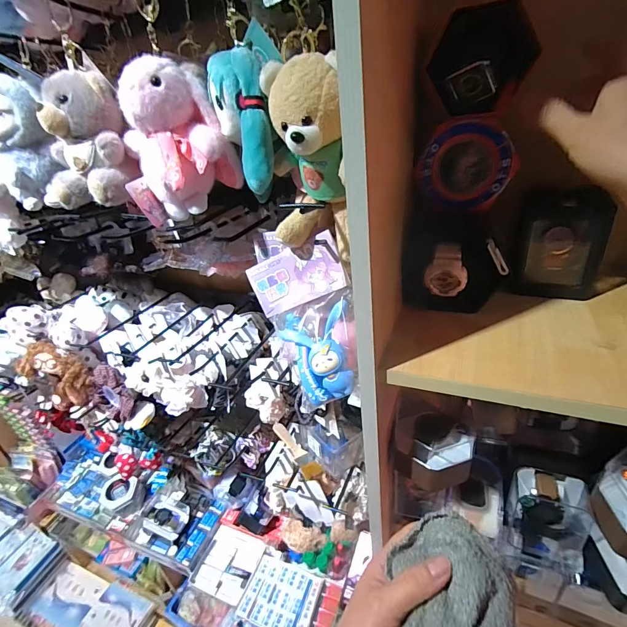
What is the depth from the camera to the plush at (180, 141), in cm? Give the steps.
Opposite edges: (128, 63), (202, 213)
Real size parallel to the image plane ≈ 17.2 cm
Size in the image = √((202 - 128)² + (213 - 63)²) = 167 px
Focal length ≈ 360 px
Depth = focal length · real size / size in the image = 360 · 17.2 / 167 = 37.1 cm
